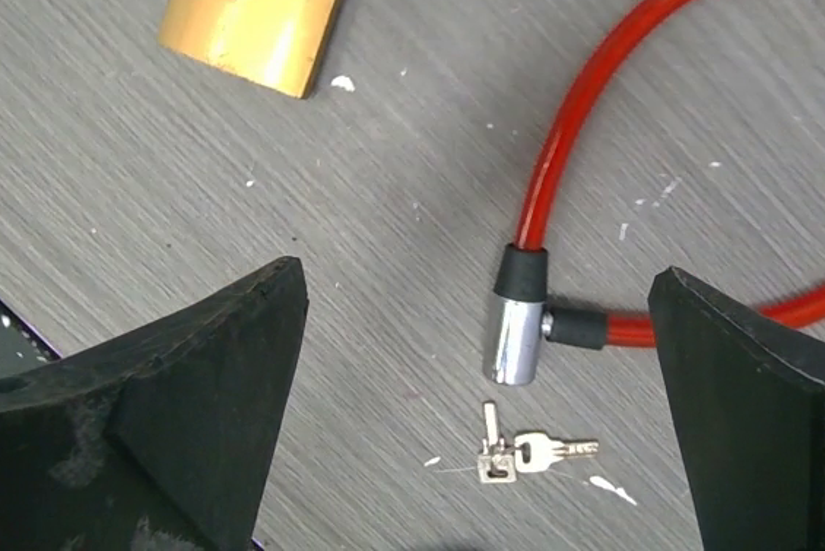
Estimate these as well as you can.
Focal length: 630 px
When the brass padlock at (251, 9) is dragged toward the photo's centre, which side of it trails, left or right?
left
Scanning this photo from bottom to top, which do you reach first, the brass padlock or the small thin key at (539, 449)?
the small thin key
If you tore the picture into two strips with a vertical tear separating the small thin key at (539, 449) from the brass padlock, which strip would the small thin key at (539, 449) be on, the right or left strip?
right
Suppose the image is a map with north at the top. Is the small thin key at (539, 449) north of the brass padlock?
no
